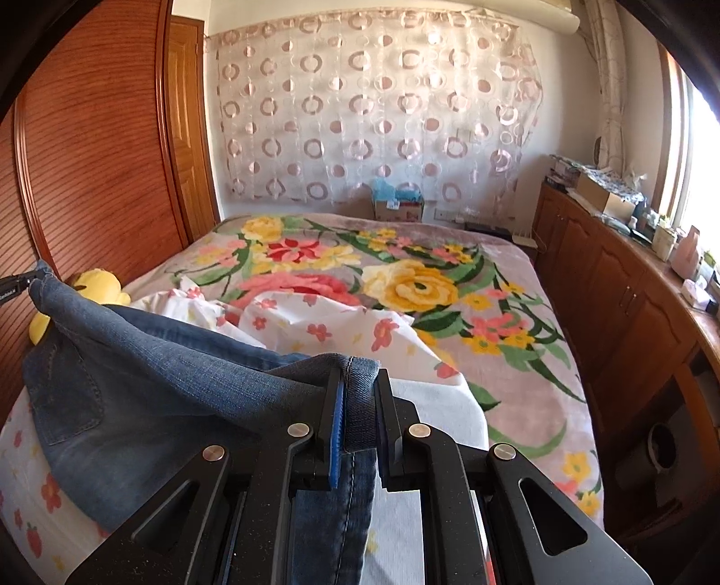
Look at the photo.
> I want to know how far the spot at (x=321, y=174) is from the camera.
Around 171.2cm.
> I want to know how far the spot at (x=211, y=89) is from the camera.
Around 135.0cm.
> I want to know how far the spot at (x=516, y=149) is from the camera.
Around 133.3cm.
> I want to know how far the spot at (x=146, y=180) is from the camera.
Around 78.8cm.
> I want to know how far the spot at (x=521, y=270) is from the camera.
Around 93.6cm.
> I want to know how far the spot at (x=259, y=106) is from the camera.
Around 144.0cm.
